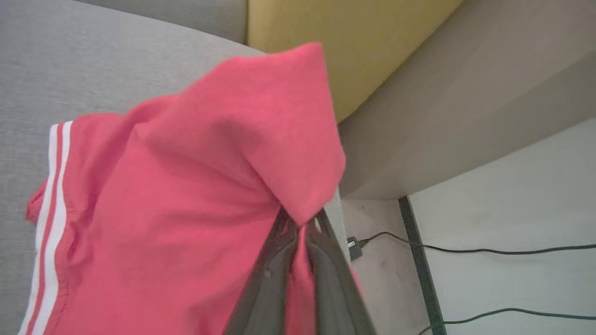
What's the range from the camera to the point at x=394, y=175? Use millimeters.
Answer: 603 millimeters
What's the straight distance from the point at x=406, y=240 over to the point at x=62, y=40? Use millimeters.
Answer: 944 millimeters
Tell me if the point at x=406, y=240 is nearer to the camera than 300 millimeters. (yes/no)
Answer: no
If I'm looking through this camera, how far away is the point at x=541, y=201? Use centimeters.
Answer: 49.6 centimeters
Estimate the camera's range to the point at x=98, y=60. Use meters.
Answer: 0.215 meters
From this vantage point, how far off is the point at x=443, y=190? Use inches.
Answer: 27.8 inches
